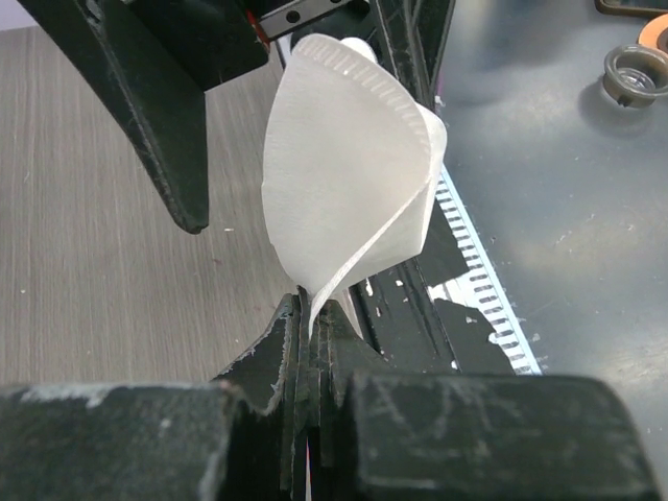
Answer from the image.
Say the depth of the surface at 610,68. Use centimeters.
52.2 centimeters, roughly.

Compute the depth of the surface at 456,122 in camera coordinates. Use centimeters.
Somewhere near 51.2 centimeters.

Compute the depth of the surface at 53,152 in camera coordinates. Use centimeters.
Roughly 47.4 centimeters from the viewpoint.

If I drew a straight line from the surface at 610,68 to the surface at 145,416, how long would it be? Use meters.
Somewhere around 0.631 meters.

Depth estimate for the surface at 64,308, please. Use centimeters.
Somewhere near 39.7 centimeters.

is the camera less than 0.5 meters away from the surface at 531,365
Yes.

